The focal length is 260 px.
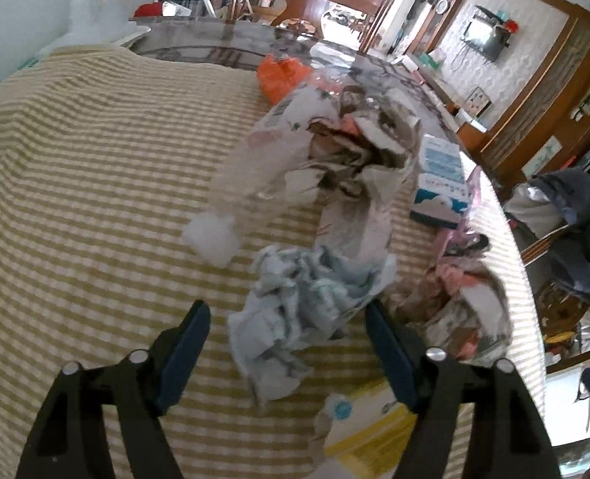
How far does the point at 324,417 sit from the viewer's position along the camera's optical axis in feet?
0.32

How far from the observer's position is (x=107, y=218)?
0.470 ft

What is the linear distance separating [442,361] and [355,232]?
0.296 ft

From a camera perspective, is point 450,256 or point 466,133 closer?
point 450,256

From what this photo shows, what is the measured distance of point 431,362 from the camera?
6.8 centimetres

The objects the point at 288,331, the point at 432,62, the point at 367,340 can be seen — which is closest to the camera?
the point at 288,331

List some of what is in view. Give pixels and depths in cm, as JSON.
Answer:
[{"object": "checked cloth", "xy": [79, 174], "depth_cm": 15.0}, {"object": "small white tuft", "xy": [211, 237], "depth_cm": 13.6}, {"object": "torn printed paper bag", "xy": [345, 153], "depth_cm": 11.9}, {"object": "crumpled pale blue paper wad", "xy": [303, 305], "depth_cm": 10.3}]

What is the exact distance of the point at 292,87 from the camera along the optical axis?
0.718ft

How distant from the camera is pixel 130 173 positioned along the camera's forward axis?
0.17 meters

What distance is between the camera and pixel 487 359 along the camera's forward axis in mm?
133

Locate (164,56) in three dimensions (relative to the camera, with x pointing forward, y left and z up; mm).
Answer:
(277, 191, 270)

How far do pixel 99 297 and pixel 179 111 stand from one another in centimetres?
18.6

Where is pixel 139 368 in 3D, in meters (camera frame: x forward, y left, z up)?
(0.063, 0.048, -0.040)

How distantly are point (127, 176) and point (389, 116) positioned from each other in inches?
7.15

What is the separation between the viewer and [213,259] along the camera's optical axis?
144 mm

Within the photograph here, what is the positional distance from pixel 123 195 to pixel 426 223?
25.9 cm

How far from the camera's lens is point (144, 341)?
0.386 feet

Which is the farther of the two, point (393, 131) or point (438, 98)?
point (438, 98)
